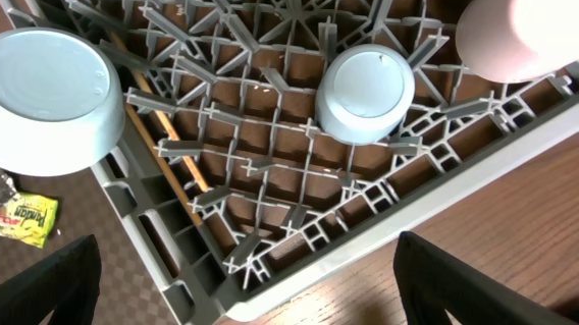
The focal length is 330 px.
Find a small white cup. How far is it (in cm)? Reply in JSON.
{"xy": [365, 91], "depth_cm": 21.3}
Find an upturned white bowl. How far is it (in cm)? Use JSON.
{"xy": [39, 101], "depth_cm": 22.6}
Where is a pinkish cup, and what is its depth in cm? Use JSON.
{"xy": [524, 19], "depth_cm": 17.7}
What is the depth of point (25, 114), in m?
0.218
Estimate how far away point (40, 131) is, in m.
0.223
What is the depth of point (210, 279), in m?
0.310
